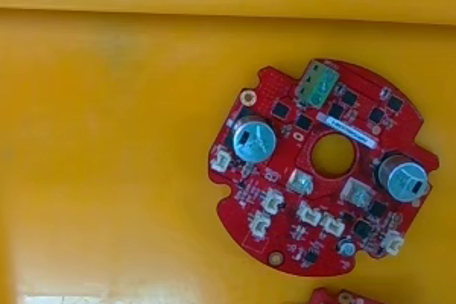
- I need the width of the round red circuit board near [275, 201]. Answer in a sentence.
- A gripper closing on the round red circuit board near [275, 201] needs an opening of about 9.0 centimetres.
